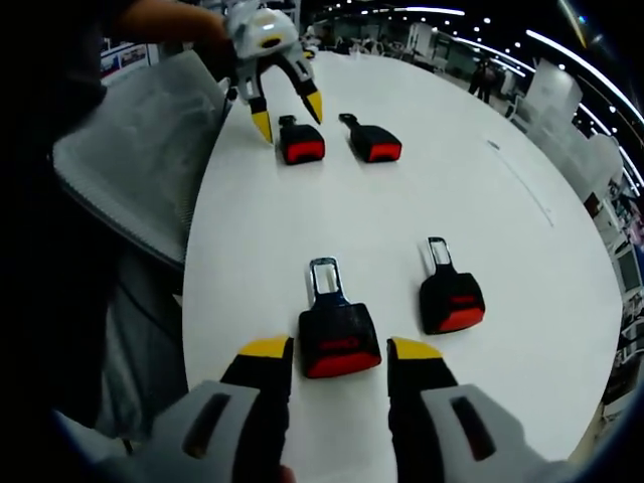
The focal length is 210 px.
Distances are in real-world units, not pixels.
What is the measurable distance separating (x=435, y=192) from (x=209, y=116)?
398mm

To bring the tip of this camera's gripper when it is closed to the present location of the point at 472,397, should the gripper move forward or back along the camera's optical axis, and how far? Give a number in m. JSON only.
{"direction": "back", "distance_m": 0.078}

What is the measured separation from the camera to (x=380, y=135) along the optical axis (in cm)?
24.4

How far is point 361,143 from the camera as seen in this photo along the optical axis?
0.248 metres

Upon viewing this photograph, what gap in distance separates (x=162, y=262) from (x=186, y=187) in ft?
0.369

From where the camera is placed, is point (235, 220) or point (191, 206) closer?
point (235, 220)

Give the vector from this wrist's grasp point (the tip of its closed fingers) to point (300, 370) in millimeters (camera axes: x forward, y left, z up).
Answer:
(4, 24, -25)

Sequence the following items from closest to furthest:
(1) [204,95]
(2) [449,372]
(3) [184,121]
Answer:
(2) [449,372], (3) [184,121], (1) [204,95]

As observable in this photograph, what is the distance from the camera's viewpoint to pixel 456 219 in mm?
212

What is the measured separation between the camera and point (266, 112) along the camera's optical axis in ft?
0.739

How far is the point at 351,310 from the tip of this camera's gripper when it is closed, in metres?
0.025

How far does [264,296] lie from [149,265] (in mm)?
123

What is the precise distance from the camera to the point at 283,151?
0.772 ft

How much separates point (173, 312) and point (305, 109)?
1.281ft

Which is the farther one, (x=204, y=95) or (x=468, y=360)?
(x=204, y=95)

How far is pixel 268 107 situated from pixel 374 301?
410 mm

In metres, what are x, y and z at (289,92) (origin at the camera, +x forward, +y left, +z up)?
(0.410, 0.095, 0.373)

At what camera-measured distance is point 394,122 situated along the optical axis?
33.4 centimetres

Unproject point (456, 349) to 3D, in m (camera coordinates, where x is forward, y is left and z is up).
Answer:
(0.138, -0.105, -0.085)

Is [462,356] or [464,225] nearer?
[462,356]

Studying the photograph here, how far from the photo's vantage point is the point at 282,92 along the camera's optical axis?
413 mm

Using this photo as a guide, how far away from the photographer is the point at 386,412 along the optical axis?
114 millimetres

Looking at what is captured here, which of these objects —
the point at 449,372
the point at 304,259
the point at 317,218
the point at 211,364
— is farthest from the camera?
the point at 317,218

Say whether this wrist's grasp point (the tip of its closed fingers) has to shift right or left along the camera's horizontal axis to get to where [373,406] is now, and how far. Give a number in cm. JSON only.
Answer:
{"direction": "right", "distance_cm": 2.8}

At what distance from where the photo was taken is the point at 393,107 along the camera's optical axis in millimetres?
384

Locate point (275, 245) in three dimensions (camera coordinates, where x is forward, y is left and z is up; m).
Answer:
(0.183, 0.047, 0.002)

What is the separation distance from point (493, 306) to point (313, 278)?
0.176m
